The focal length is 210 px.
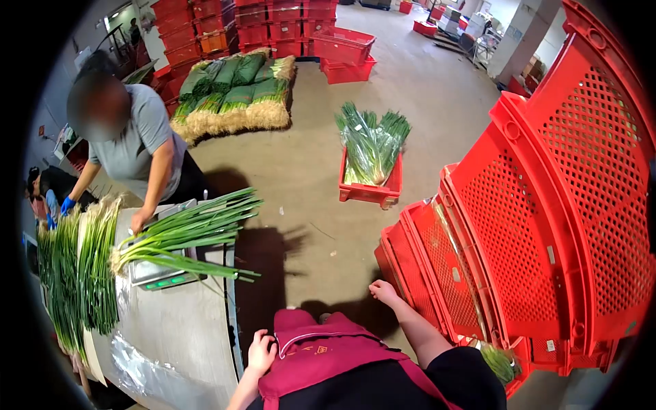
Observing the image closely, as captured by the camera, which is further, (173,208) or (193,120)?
(193,120)

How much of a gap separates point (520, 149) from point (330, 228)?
134.5cm

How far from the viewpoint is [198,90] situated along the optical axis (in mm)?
1456

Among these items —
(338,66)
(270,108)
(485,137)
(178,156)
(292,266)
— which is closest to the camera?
(485,137)

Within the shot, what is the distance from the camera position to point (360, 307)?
4.315 ft

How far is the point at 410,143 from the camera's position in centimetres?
221.5

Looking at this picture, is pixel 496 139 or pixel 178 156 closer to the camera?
pixel 496 139

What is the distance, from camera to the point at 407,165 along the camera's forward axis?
1989 mm

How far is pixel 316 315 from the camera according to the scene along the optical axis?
1.254 metres

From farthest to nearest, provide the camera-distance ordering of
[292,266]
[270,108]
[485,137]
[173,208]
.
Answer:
1. [270,108]
2. [292,266]
3. [173,208]
4. [485,137]

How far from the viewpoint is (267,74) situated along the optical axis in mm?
1800

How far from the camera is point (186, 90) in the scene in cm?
144.1

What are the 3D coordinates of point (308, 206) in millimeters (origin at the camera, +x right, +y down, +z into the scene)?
(-284, 12, 1608)

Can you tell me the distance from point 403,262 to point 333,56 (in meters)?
2.241

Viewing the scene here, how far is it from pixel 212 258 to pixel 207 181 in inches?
21.03

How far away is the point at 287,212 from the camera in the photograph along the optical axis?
1.560 meters

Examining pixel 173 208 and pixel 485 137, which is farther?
pixel 173 208

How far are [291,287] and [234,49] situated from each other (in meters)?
3.116

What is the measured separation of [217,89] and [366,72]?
5.820 feet

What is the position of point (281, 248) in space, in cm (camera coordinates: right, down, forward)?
(-44.6, 29.9, 140.3)

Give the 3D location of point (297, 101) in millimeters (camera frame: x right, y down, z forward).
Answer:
(-523, -1147, 2084)

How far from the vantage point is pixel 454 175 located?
535mm

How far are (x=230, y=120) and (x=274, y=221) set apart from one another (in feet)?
3.229
